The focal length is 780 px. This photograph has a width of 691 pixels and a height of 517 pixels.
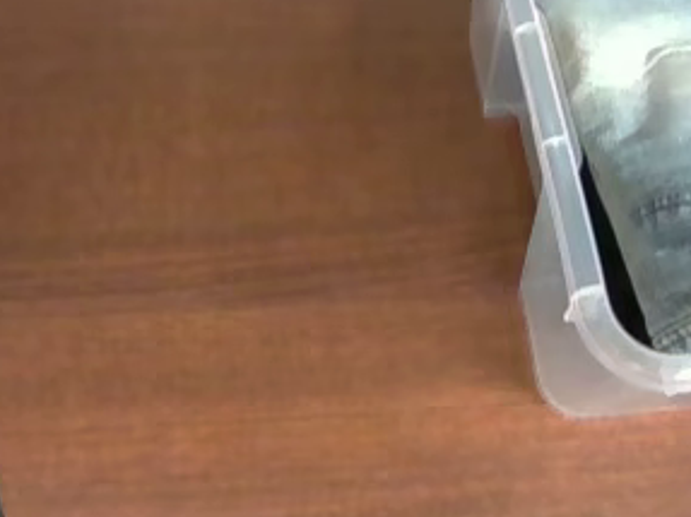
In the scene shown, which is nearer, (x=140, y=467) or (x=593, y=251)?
(x=593, y=251)

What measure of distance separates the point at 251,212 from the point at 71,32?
162mm

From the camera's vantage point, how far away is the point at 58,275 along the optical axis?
0.39 metres

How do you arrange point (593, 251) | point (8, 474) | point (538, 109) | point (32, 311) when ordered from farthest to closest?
1. point (32, 311)
2. point (8, 474)
3. point (538, 109)
4. point (593, 251)

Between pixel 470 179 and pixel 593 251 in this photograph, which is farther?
pixel 470 179

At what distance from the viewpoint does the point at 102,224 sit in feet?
1.33

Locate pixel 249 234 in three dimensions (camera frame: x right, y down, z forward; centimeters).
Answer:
(-4.8, -1.3, 40.2)

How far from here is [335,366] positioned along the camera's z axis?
37.3 centimetres

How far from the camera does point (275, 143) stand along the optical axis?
424 millimetres

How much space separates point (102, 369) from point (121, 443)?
0.04m

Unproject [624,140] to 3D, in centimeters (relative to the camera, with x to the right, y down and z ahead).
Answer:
(10.9, -4.6, 29.8)

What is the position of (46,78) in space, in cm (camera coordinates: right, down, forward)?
(-16.7, -10.1, 44.3)

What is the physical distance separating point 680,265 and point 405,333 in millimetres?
134

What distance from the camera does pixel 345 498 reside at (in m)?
0.35

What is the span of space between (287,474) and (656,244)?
0.613ft

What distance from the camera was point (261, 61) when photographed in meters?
0.45

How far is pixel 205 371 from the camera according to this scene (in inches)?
14.67

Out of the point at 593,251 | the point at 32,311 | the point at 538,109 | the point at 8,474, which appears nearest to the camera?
the point at 593,251

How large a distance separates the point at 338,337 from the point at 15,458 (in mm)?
153

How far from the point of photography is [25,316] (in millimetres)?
384

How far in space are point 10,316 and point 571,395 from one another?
0.27 meters

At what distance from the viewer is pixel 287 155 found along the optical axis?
42.1 cm
